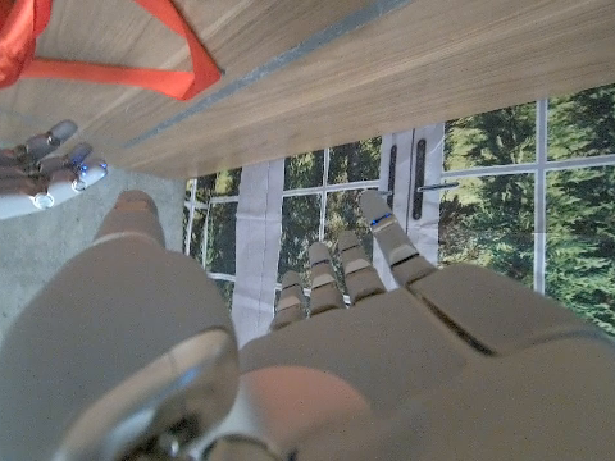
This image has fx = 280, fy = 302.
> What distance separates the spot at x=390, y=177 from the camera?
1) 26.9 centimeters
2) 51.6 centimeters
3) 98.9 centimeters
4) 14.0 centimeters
2
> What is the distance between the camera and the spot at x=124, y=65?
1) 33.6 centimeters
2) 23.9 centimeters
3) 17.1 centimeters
1
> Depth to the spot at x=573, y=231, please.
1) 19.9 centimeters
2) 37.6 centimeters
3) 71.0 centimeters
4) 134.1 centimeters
2
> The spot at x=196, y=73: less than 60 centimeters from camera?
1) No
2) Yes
2
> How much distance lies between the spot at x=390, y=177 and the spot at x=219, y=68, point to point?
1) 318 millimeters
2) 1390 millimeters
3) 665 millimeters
1
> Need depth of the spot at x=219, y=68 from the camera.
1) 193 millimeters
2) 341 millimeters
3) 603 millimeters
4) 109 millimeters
2
